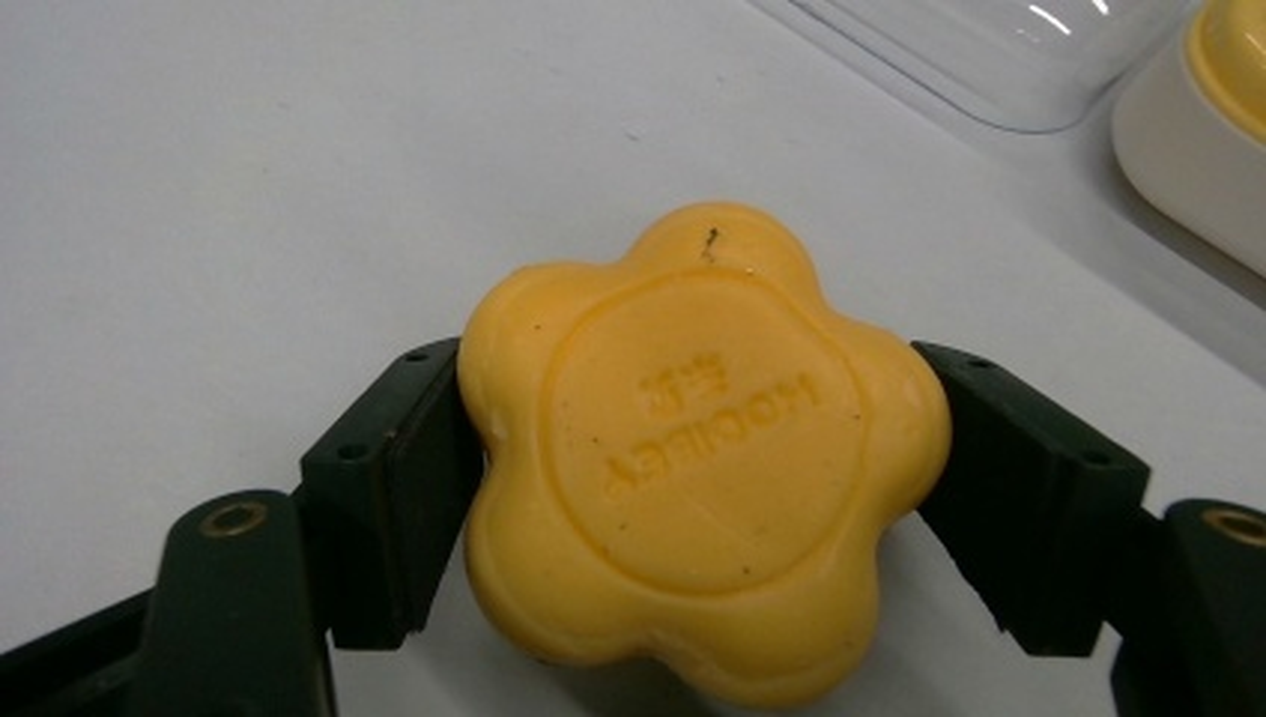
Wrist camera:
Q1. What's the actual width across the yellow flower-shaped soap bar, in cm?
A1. 5.3

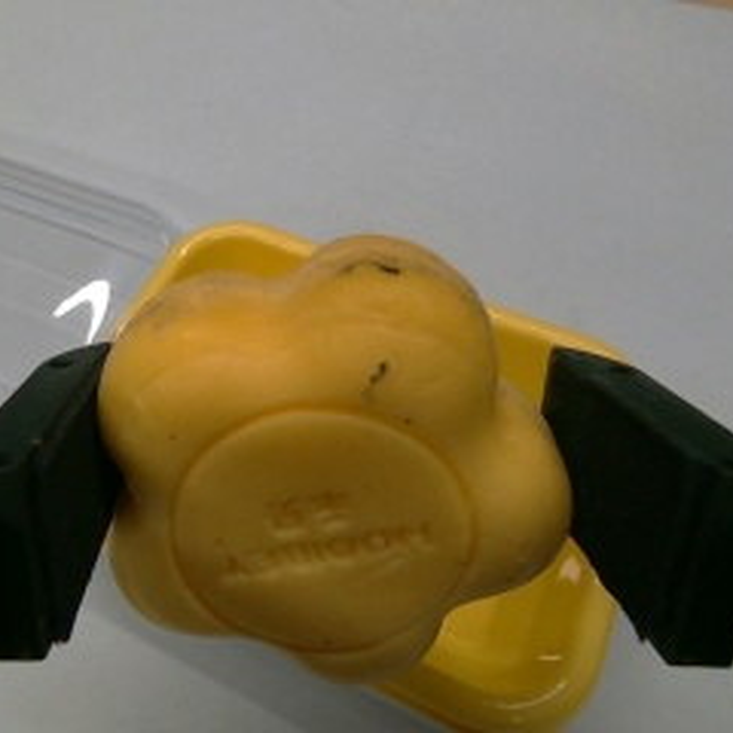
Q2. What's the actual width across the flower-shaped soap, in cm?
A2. 5.4

